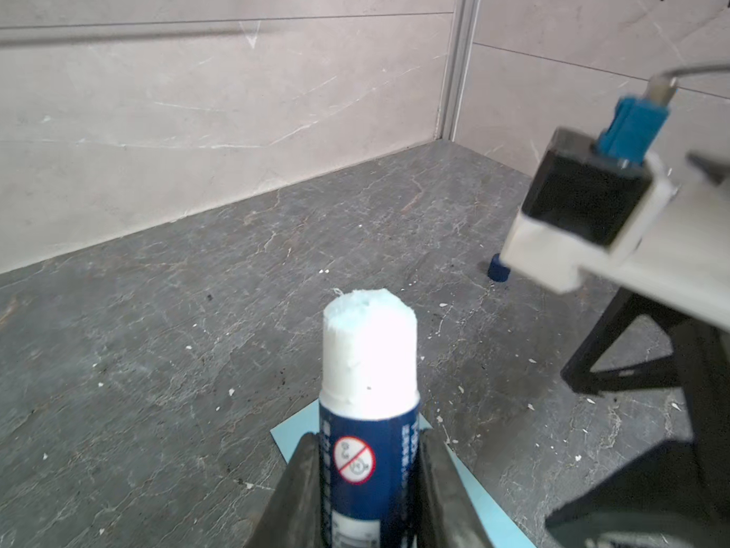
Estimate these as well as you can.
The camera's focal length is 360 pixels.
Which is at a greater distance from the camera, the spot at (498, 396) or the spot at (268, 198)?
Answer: spot at (268, 198)
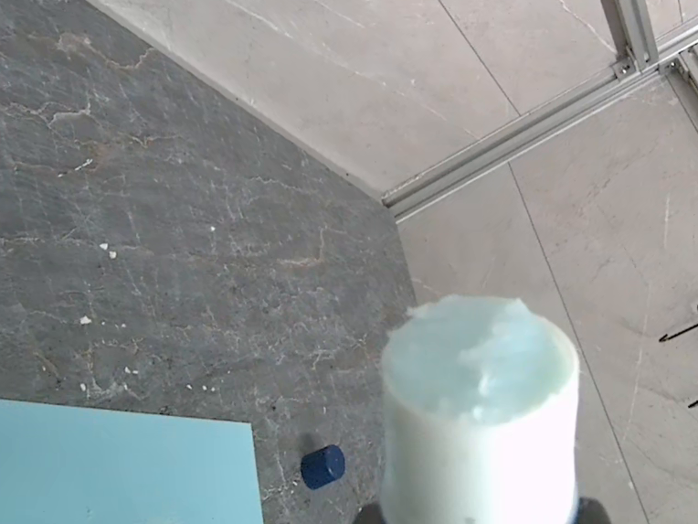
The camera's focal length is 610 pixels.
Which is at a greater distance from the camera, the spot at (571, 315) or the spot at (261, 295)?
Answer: spot at (571, 315)
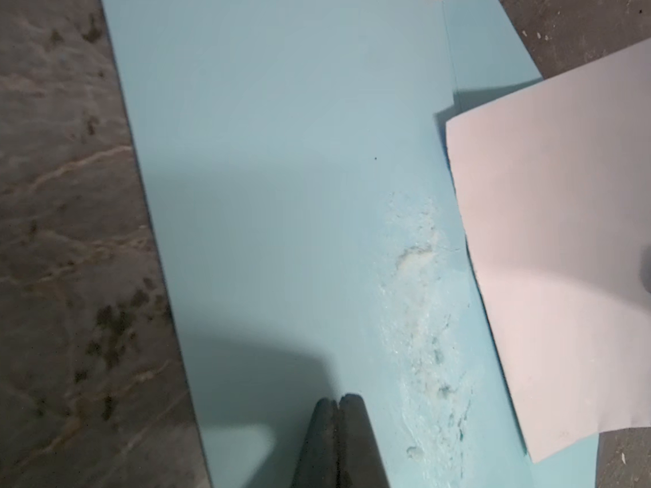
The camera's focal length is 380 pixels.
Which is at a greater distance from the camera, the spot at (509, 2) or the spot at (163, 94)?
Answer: spot at (509, 2)
